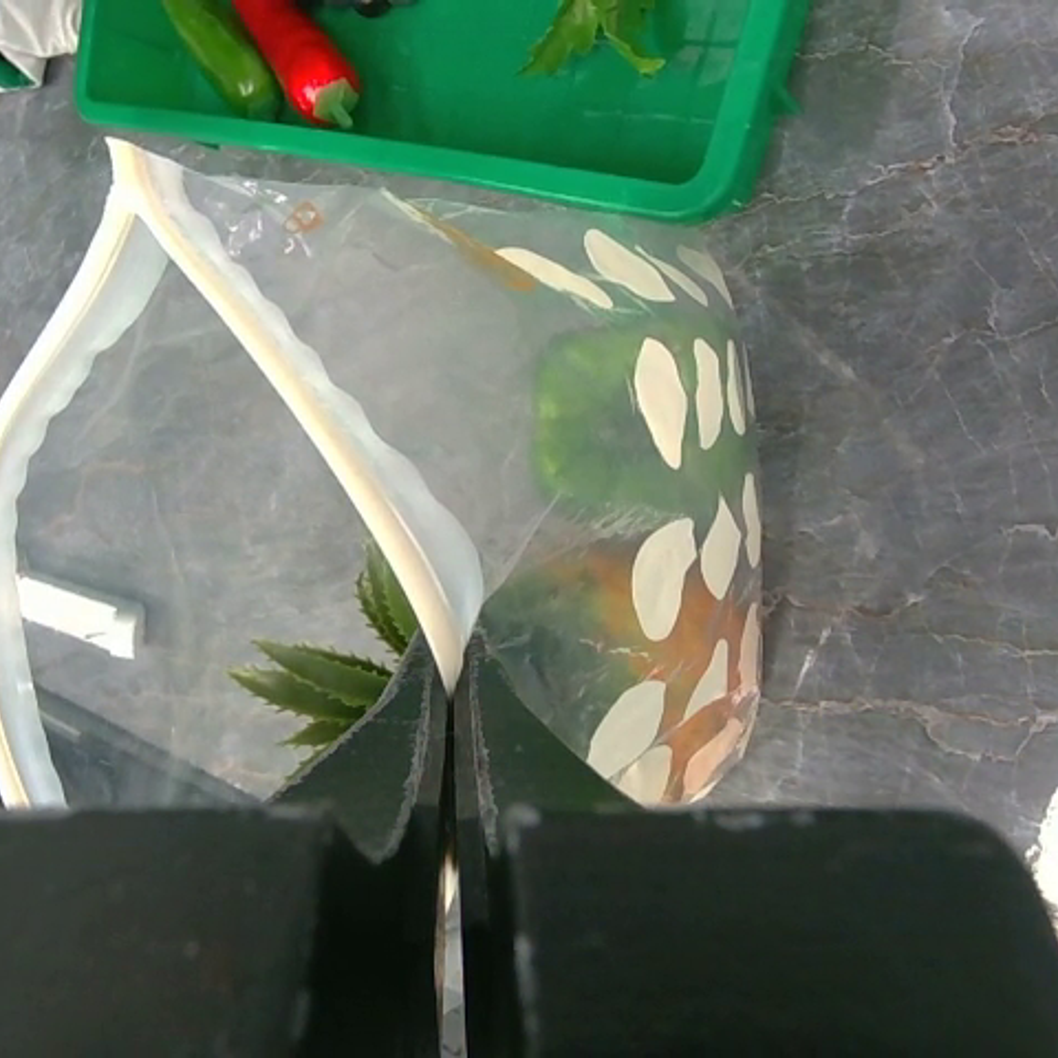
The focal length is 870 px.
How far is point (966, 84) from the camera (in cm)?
28.2
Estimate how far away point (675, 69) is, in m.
0.333
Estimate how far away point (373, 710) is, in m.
0.105
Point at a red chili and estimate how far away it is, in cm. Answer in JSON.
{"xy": [294, 49], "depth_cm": 40.6}
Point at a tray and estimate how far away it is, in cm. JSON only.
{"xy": [646, 111], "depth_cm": 34.1}
